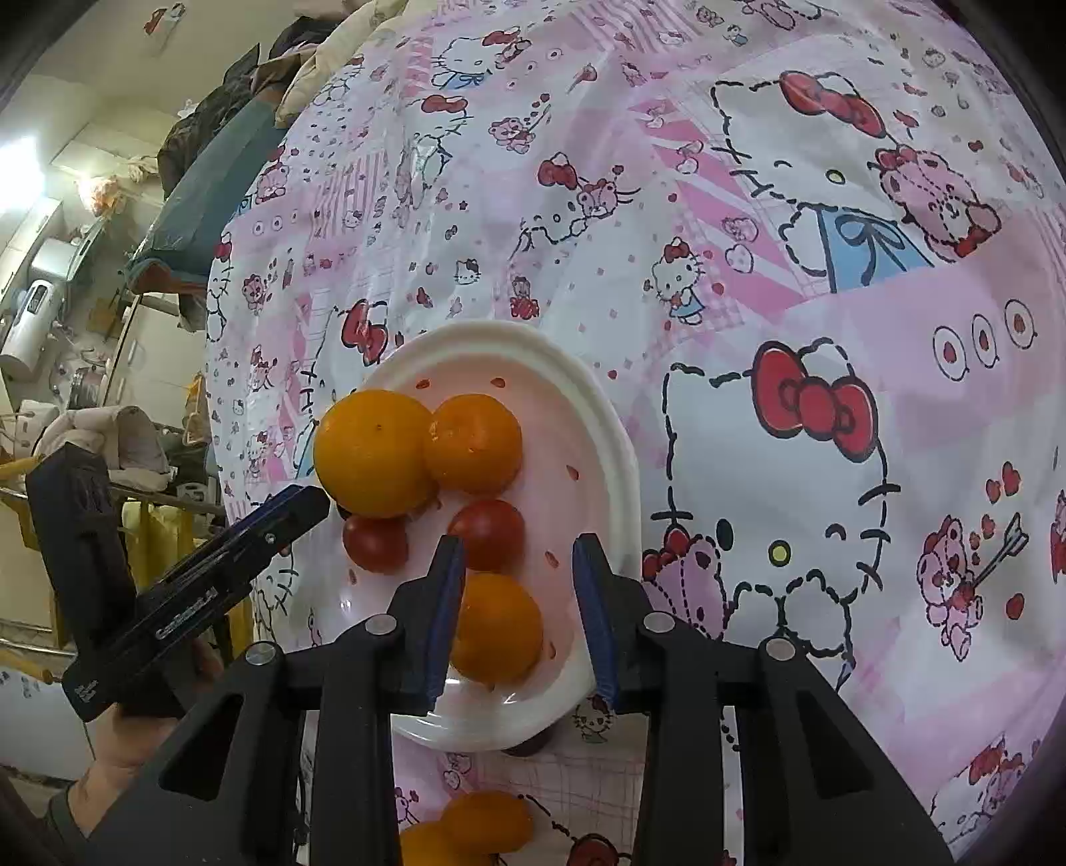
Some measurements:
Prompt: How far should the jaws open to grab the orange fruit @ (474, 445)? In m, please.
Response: 0.041

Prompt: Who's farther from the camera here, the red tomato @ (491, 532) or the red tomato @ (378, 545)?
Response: red tomato @ (378, 545)

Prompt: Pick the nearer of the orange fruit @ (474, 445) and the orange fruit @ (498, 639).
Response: orange fruit @ (498, 639)

